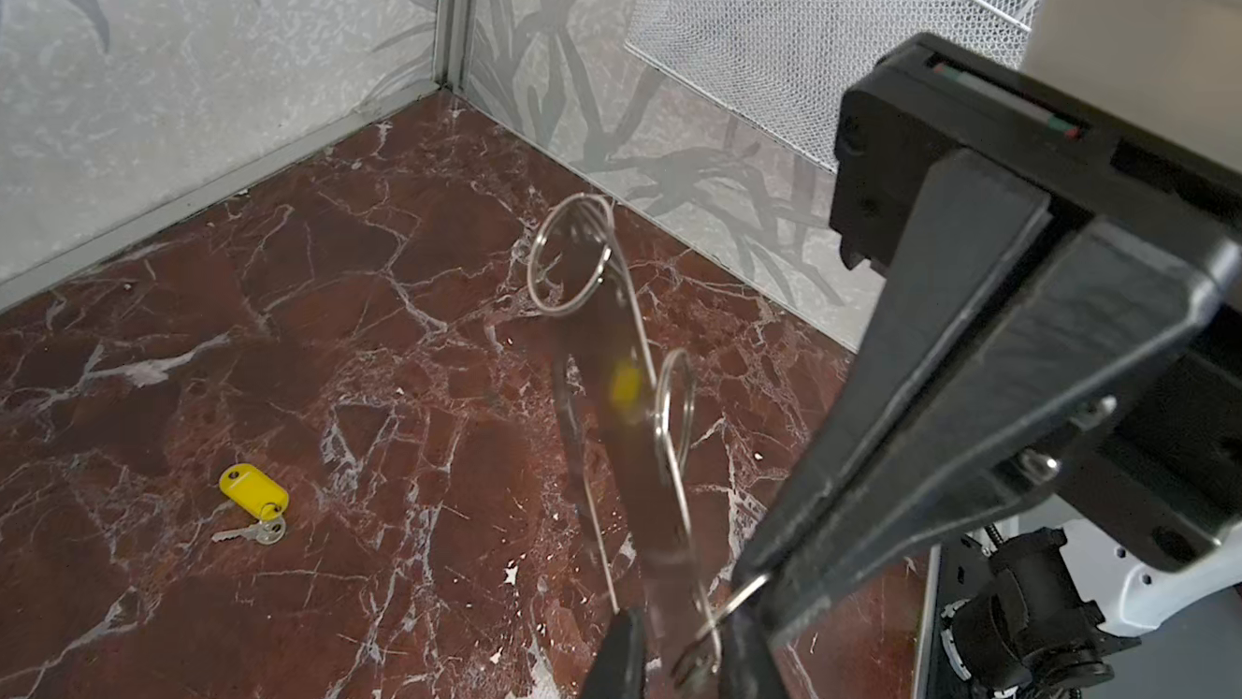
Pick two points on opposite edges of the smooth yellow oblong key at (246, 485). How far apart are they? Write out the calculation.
Actual size: about 4.9 cm
Edges: (226, 470), (281, 512)
Size in pixels = sqrt((281 - 226)^2 + (512 - 470)^2) = 69 px
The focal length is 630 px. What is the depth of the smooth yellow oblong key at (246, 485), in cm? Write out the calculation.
Depth = focal length * actual size / size in pixels = 630 * 4.9 / 69 = 44.7 cm
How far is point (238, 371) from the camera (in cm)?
47.5
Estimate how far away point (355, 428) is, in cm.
47.9
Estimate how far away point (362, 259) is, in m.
0.578
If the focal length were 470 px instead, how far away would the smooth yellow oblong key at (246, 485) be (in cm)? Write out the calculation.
Depth = focal length * actual size / size in pixels = 470 * 4.9 / 69 = 33.4 cm
